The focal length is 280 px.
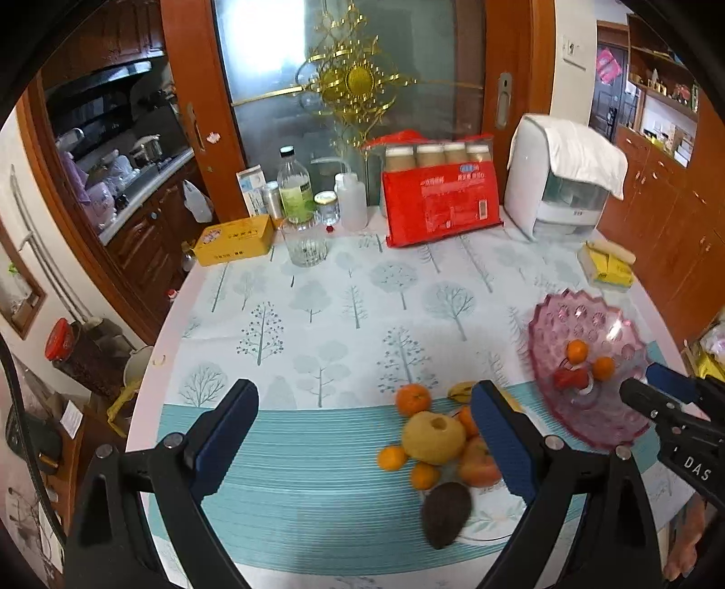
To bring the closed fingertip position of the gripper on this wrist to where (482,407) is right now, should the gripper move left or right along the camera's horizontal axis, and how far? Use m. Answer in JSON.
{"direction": "right", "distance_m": 0.050}

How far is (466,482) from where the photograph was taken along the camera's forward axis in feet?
0.823

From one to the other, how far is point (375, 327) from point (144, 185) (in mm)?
1602

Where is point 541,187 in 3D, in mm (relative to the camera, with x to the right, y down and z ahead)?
(378, -250, 454)

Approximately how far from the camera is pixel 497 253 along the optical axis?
54.3 centimetres

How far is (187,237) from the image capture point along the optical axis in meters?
1.555

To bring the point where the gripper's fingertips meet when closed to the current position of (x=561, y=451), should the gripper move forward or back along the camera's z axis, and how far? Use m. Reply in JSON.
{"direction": "back", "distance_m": 0.069}

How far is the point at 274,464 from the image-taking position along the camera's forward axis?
308 mm

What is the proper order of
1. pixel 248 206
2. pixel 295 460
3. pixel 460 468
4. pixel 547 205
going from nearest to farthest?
pixel 460 468
pixel 295 460
pixel 547 205
pixel 248 206

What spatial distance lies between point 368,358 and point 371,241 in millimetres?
283

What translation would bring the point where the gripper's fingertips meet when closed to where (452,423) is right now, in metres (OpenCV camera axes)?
(0.103, 0.096, 0.150)

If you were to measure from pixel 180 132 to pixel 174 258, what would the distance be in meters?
0.984

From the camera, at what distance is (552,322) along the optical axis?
1.217ft

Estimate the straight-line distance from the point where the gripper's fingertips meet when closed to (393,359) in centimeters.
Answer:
27.9

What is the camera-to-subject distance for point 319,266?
547 millimetres

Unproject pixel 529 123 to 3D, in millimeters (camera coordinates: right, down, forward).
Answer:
(357, -388, 414)

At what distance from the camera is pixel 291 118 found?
0.531 meters

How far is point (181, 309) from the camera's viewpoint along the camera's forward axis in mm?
500

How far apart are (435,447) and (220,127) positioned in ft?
2.463

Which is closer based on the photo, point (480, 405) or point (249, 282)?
point (480, 405)

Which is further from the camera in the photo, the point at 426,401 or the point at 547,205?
the point at 547,205

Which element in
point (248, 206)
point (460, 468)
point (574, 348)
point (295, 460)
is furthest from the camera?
point (248, 206)

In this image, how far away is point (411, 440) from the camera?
10.79 inches

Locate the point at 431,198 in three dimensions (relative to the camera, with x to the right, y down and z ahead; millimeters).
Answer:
(137, -212, 504)

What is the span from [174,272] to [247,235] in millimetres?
1240

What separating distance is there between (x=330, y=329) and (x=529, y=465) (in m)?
0.397

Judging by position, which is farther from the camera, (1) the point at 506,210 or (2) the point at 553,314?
(1) the point at 506,210
